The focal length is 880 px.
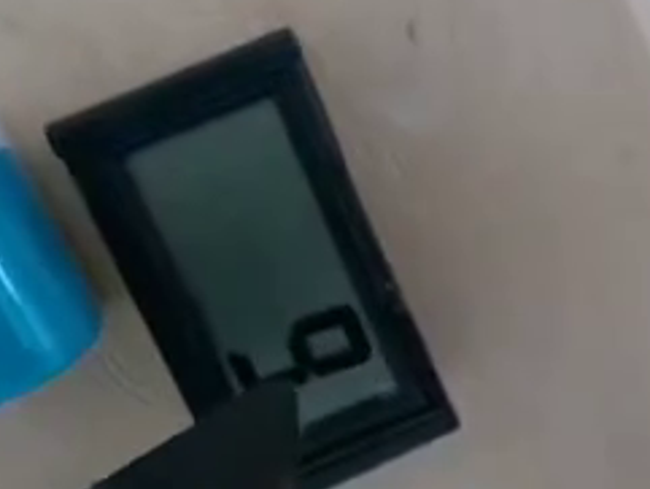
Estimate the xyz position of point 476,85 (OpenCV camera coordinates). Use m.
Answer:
(0.024, -0.025, 0.135)

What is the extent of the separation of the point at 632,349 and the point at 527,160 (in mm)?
37

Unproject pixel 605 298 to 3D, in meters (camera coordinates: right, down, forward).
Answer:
(0.047, 0.009, 0.142)

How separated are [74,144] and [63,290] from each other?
19 mm

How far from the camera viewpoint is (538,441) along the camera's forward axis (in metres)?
0.14

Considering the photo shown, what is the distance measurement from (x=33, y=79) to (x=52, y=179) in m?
0.01

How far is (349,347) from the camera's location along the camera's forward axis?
0.13 metres

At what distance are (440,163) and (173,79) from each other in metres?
0.04

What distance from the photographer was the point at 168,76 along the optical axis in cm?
12.2

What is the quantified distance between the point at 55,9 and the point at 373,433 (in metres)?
0.08

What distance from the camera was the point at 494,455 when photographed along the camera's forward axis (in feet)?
0.48

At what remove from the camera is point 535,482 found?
0.481 feet

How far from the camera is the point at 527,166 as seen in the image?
13.7cm

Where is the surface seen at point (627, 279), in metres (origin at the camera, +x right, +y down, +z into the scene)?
(0.050, 0.006, 0.141)

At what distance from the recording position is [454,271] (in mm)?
140

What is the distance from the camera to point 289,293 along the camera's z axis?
127 mm

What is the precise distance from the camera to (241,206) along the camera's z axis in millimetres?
124

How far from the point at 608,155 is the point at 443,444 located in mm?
55
